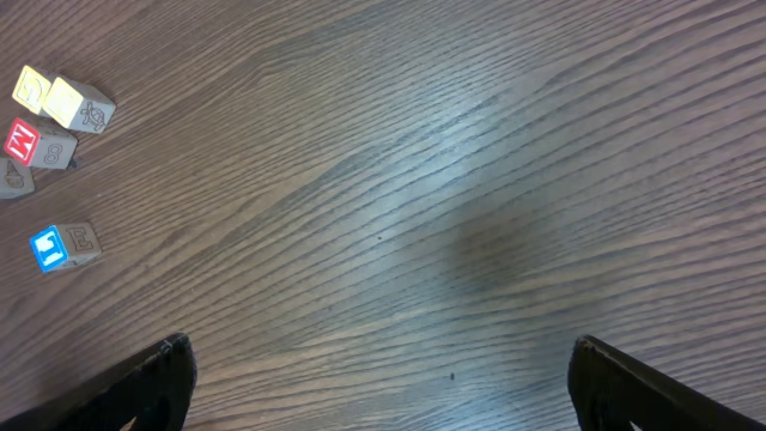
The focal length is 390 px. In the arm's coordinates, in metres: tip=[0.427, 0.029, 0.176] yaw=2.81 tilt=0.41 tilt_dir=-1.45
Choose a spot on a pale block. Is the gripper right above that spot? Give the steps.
Pale block: pixel (36, 79)
Spot straight below the gripper: (430, 248)
Offset right in the image ≈ -0.308 m
Offset up in the image ≈ 0.127 m
Image right, in the arm's axes = (cos(yaw), sin(yaw)) = (cos(2.81), sin(2.81)) = (-0.946, 0.326)
Image up, in the arm's axes = (-sin(yaw), cos(yaw)) = (-0.326, -0.946)
Move = offset right × image right + offset up × image up = -0.308 × (-0.946, 0.326) + 0.127 × (-0.326, -0.946) = (0.250, -0.221) m
New position = tip + move = (0.427, 0.029) + (0.250, -0.221) = (0.677, -0.192) m
Length of the move = √(0.250² + (-0.221)²) = 0.334 m
Lined up (within 0.02 m)? 0.334 ≥ 0.02, so no
